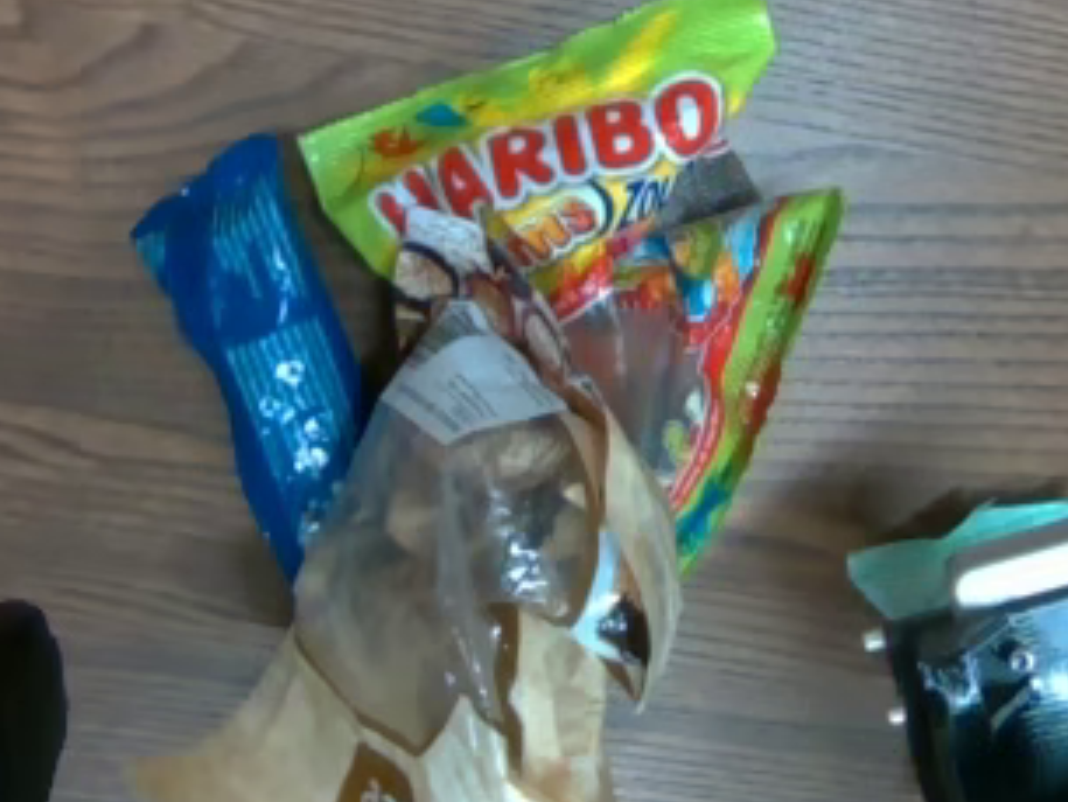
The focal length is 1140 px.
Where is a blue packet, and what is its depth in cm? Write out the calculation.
Location: (215, 232)
Opposite edges: (217, 380), (342, 325)
Span in pixels = sqrt((342 - 217)**2 + (380 - 325)**2) = 137 px
True span ~ 3.7 cm
Distance = focal length * true span / span in pixels = 1140 * 3.7 / 137 = 30.8 cm
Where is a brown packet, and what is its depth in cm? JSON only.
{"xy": [404, 772], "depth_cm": 27.5}
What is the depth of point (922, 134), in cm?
37.4
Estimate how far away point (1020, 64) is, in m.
0.376
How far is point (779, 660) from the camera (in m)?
0.378
